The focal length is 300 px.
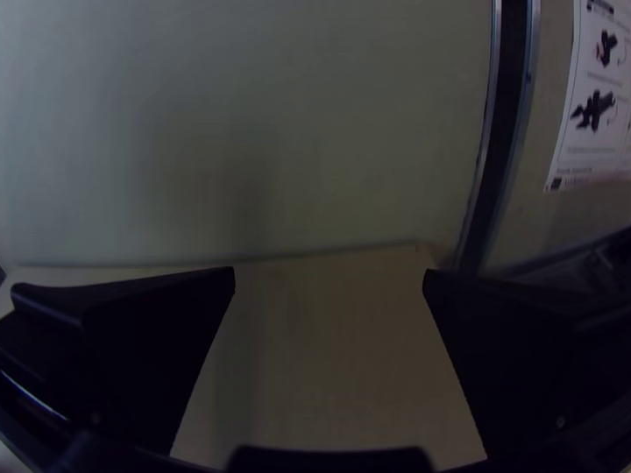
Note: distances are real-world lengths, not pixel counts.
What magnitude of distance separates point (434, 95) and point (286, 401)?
0.530 metres

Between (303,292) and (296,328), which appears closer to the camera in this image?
(296,328)

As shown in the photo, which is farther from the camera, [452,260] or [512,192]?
[452,260]

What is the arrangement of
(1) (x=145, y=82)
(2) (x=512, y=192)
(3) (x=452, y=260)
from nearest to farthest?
1. (1) (x=145, y=82)
2. (2) (x=512, y=192)
3. (3) (x=452, y=260)

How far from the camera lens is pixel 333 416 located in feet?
1.170

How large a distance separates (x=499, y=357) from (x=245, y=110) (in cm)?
47.0

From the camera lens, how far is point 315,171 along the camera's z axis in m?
0.515

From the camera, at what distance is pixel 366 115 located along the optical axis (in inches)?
17.98

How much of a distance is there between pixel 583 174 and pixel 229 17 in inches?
34.45

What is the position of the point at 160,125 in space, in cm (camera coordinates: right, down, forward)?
(-26.7, -18.0, 43.9)

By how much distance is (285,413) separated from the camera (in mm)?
363

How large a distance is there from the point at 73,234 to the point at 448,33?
2.945 ft

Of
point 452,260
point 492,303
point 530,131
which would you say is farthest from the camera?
point 452,260

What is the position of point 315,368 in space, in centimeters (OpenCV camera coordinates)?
(-0.1, 19.7, 41.8)

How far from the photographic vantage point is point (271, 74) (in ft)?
1.334

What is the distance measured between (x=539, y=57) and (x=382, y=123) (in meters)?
0.349

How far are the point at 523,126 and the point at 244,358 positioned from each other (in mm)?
654

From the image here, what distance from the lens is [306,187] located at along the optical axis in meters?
0.533

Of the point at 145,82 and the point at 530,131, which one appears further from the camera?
the point at 530,131

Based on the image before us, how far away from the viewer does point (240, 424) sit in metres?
0.348

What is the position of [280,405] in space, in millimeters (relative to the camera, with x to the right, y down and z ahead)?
(-51, 239, 372)

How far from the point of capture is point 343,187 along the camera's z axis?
53.8cm

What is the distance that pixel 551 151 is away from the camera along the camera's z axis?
1.629 feet
